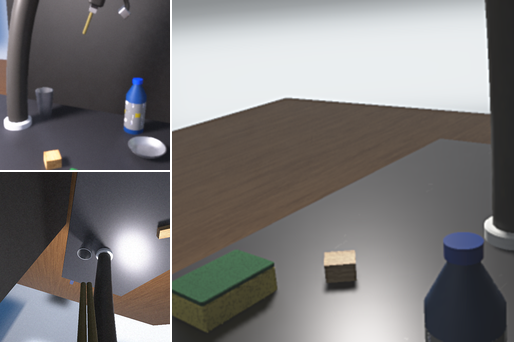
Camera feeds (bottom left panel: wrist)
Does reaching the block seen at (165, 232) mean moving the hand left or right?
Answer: right
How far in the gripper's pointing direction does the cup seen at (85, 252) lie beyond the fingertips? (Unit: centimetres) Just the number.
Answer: 30.0
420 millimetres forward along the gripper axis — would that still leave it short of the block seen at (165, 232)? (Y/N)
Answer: N
